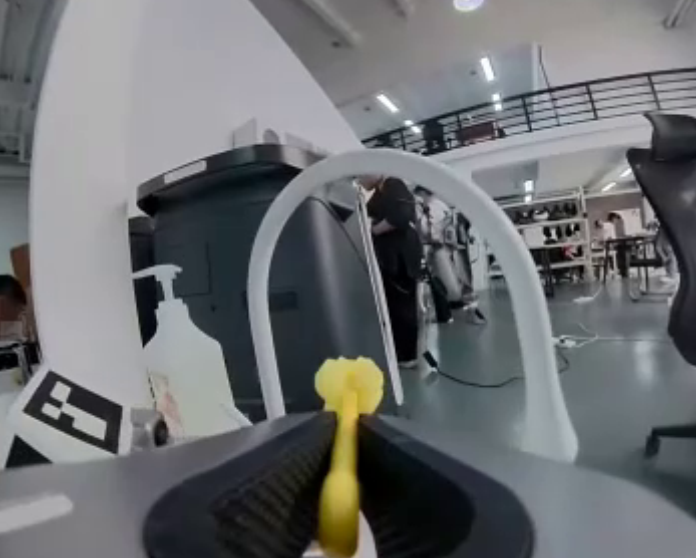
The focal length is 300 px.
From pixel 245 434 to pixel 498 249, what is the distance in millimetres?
124

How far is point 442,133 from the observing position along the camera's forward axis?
5.374 meters

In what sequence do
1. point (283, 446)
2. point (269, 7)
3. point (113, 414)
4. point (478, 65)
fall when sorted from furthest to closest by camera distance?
point (478, 65) > point (269, 7) > point (113, 414) > point (283, 446)

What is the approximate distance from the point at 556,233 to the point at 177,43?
18.213ft

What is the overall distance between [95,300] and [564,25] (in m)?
6.629

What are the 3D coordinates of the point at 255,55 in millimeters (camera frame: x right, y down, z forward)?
(-823, -1974, 2226)

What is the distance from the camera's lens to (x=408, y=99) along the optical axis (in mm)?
5630

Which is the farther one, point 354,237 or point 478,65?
point 478,65

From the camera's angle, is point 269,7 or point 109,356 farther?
point 269,7

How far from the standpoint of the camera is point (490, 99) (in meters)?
5.051

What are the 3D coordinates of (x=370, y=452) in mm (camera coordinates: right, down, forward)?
(8, 61, 98)

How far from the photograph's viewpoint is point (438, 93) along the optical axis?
17.502 ft

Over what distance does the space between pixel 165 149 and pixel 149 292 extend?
125.7 centimetres

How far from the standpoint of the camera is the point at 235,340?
0.626 metres

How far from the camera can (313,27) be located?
188.34 inches

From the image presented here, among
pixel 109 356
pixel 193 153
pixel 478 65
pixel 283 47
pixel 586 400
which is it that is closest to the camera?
pixel 109 356

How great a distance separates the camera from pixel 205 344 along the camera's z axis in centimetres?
31.2

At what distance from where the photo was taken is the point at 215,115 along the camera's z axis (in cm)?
187.3

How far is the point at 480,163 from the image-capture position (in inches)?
192.43

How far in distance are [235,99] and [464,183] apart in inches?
98.58

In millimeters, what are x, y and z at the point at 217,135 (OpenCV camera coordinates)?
(-918, -1000, 1893)

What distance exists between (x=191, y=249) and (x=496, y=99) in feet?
20.947

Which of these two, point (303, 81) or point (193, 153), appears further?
point (303, 81)
